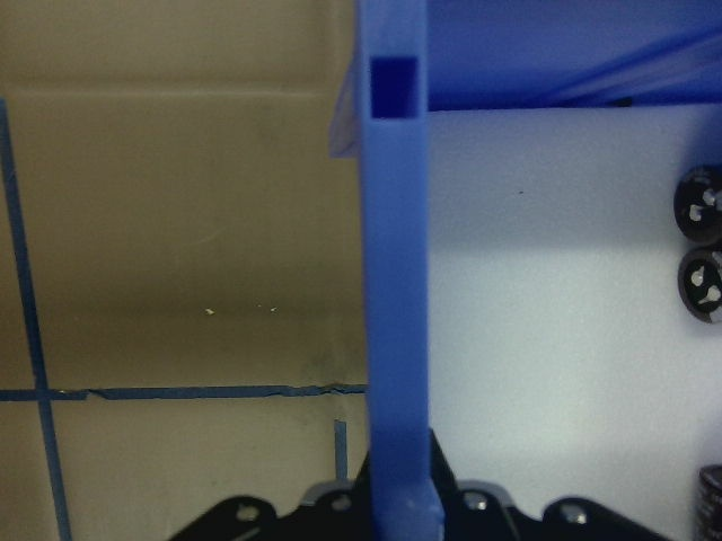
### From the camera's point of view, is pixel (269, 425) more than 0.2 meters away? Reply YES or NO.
YES

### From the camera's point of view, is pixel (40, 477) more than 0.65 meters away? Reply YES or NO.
NO

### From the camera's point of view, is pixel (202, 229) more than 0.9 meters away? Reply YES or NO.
NO

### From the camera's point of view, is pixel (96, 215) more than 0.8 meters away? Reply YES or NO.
NO

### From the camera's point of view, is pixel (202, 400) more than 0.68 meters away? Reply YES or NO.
NO

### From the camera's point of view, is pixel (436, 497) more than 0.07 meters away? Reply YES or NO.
YES

